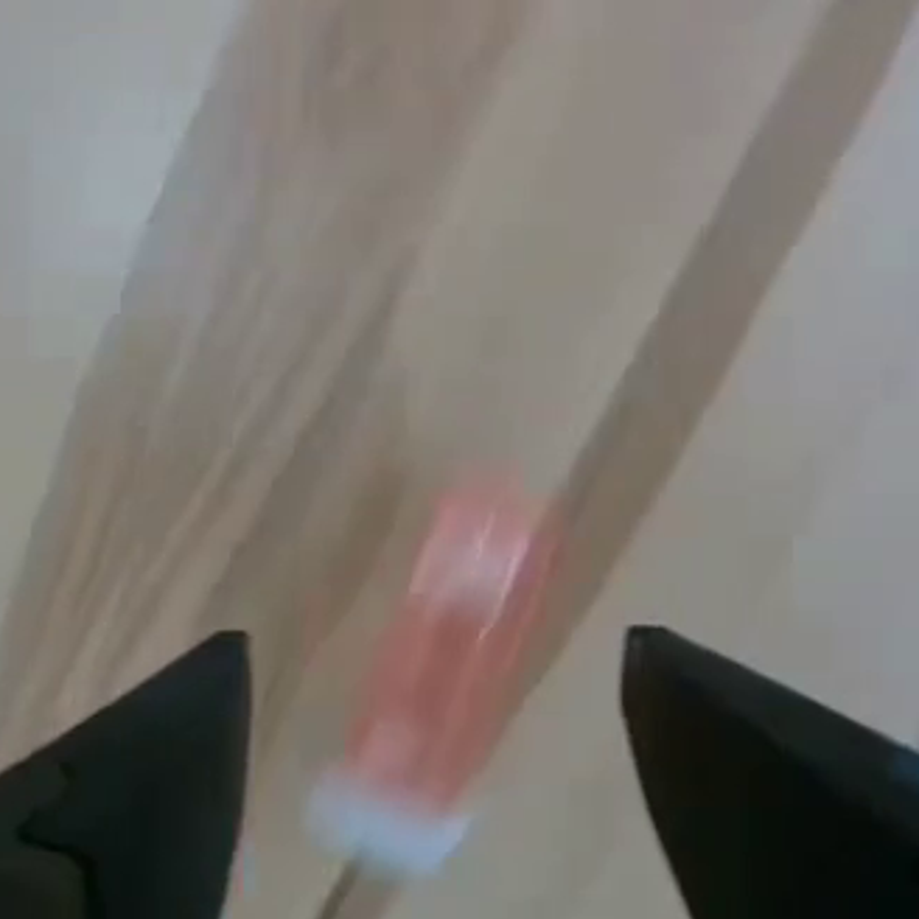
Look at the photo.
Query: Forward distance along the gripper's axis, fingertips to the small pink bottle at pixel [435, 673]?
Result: 5.6 cm
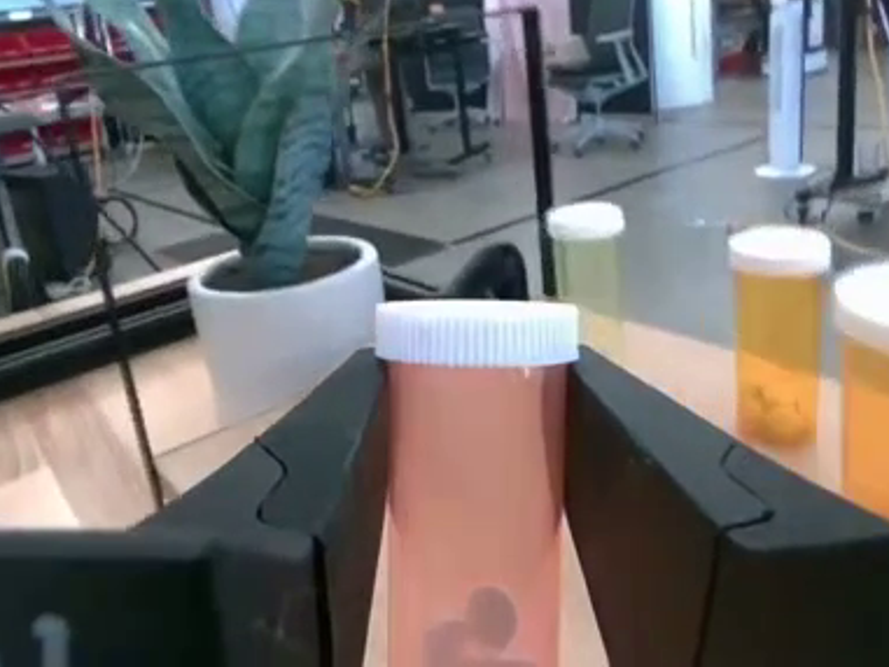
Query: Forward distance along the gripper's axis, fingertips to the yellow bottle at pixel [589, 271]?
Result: 15.8 cm
